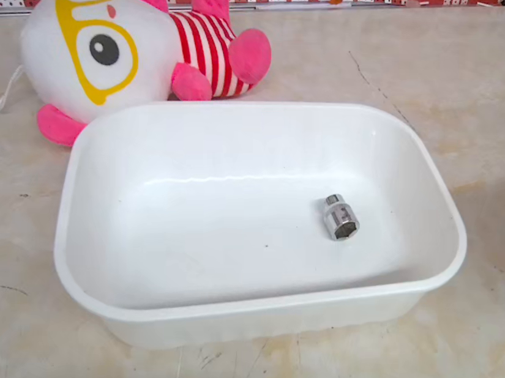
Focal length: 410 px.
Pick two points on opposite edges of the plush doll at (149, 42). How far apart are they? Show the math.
Physical size ≈ 18.1 cm
Edge pixels: (29, 78), (228, 19)
Apparent size = √((228 - 29)² + (78 - 19)²) = 208 px
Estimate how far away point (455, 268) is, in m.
0.252
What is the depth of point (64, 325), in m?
0.262
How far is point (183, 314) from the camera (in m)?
0.207
